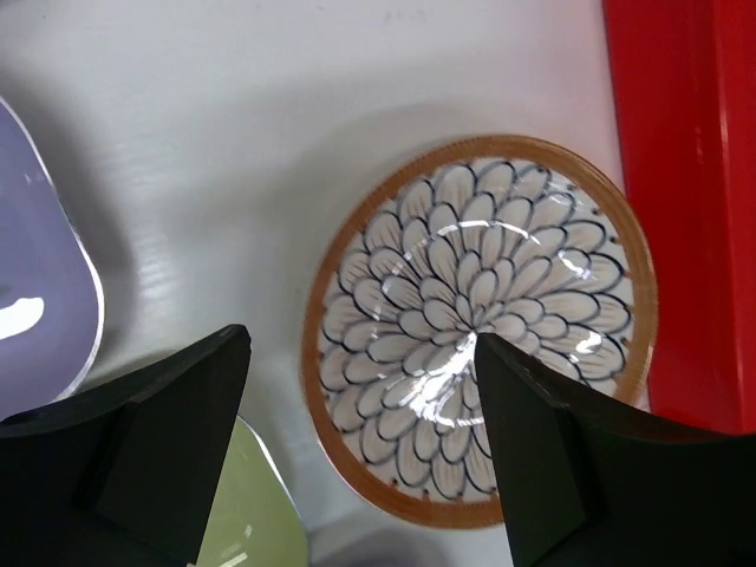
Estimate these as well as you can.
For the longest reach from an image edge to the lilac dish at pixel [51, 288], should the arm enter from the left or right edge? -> right
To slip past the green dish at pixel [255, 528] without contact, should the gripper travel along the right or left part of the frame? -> right
